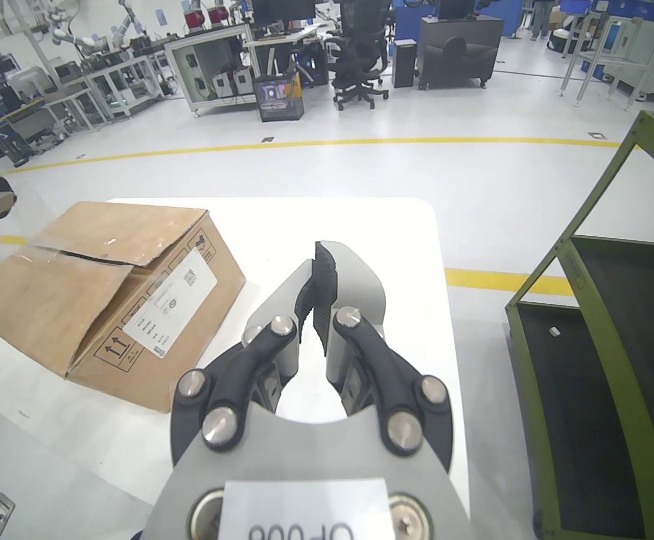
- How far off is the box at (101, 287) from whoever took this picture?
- 0.25 m
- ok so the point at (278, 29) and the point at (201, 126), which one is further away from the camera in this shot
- the point at (201, 126)
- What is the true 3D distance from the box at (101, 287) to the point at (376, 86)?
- 3.77 m
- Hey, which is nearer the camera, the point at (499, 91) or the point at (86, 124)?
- the point at (499, 91)
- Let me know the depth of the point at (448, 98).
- 2.63 m
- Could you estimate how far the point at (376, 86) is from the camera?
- 3.08 m
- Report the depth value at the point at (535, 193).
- 1.44 m
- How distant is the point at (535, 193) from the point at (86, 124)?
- 6.04 m
